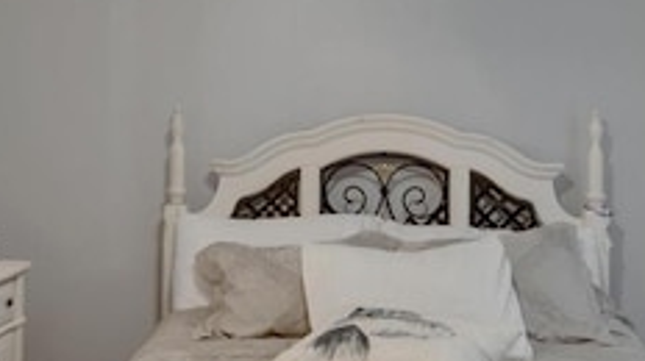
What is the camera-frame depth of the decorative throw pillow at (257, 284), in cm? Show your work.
Opposite edges: (197, 288), (303, 288)
Physical size across the line of sight ≈ 32.8 cm
Apparent size = 303 - 197 = 106 px
Focal length ≈ 880 px
Distance from the camera = focal length * physical size / apparent size = 880 * 32.8 / 106 = 272.3 cm
